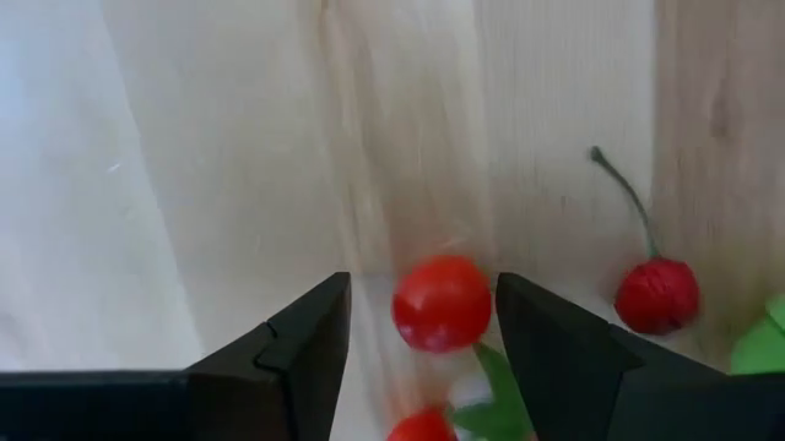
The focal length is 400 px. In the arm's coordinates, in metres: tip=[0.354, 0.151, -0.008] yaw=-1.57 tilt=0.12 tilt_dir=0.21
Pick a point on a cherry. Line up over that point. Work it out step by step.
Cherry: at (443, 304)
Spot straight below the gripper: (432, 293)
Offset right in the picture ~ 0.002 m
Offset up in the picture ~ 0.002 m
Picture right, in the arm's axes = (cos(yaw), sin(yaw)) = (cos(-1.57), sin(-1.57)) = (0.001, -1.000)
Picture up, in the arm's axes = (-sin(yaw), cos(yaw)) = (1.000, 0.001)
Move = offset right * picture right + offset up * picture up = 0.002 * (0.001, -1.000) + 0.002 * (1.000, 0.001) = (0.002, -0.002) m
New position = tip + move = (0.354, 0.151) + (0.002, -0.002) = (0.356, 0.149) m
Distance to move = sqrt(0.002**2 + (-0.002)**2) = 0.003 m
Lined up before moving (within 0.02 m)? 0.003 < 0.02, so yes
